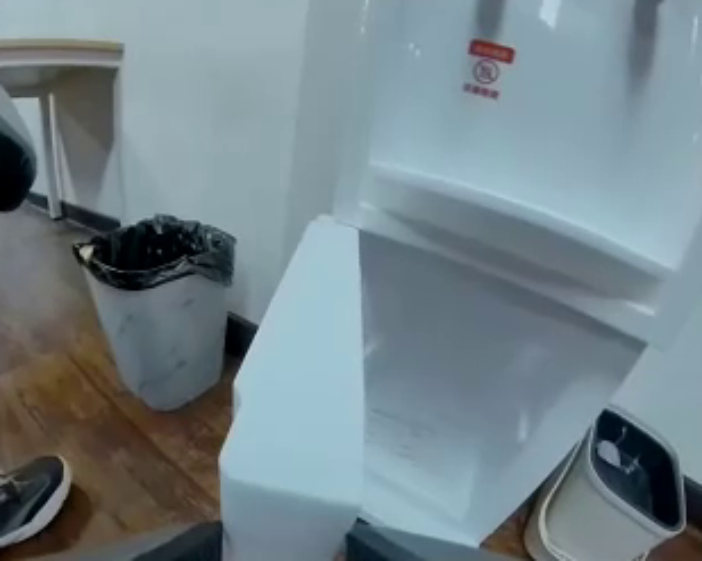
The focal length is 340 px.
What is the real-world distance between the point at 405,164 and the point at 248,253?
1.310ft

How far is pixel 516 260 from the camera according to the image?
242mm

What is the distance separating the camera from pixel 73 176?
1340 millimetres

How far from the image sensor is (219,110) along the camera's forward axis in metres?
0.560

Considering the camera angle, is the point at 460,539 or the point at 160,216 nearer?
the point at 460,539

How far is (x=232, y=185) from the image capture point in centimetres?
58.8

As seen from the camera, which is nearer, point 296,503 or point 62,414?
point 296,503

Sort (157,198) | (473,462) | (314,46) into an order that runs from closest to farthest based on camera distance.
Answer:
(473,462), (314,46), (157,198)

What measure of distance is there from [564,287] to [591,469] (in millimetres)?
291

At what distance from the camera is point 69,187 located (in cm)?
139.5

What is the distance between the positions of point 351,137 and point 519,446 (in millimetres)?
350

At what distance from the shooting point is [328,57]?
0.522 m

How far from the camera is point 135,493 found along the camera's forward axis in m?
0.356

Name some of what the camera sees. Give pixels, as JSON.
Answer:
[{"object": "water dispenser", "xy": [566, 130]}]

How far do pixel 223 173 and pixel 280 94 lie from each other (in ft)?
0.573

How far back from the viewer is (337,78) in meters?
0.554

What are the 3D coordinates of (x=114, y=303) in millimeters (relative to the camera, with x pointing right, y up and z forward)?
(-327, -19, 410)

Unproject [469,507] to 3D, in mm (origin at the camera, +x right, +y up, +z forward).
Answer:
(165, -283, 377)
